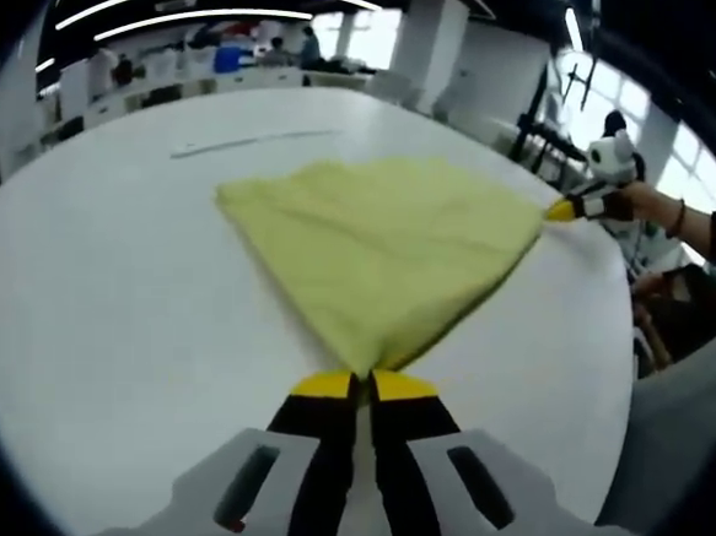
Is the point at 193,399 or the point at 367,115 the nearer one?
the point at 193,399

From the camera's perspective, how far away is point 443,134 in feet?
1.93

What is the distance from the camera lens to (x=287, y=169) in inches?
10.99

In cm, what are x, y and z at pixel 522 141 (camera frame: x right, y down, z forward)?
(58.4, -44.5, 71.1)

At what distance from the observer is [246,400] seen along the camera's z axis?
0.342 feet

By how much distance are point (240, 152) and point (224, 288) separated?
24.1cm

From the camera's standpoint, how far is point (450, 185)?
31.3 cm

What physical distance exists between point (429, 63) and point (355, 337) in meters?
4.50

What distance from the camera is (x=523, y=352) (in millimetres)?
148

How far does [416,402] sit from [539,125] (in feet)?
2.65

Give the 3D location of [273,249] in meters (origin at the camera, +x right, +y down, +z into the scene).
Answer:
(-0.058, -0.013, 0.173)

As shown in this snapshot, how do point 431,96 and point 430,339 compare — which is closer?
point 430,339

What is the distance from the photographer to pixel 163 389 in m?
0.09

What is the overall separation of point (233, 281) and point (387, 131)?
464 millimetres

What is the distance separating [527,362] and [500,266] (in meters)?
0.09

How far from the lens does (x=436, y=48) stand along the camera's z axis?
2834 mm

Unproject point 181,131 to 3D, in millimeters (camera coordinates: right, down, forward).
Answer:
(-335, -254, 358)

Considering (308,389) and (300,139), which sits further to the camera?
(300,139)

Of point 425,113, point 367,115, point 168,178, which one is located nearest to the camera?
point 168,178

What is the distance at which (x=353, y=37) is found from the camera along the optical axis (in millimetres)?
3817

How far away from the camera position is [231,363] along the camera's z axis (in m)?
0.12

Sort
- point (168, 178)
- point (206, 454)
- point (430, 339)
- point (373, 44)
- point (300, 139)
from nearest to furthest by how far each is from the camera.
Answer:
point (206, 454), point (430, 339), point (168, 178), point (300, 139), point (373, 44)

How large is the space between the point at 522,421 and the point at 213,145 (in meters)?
0.46
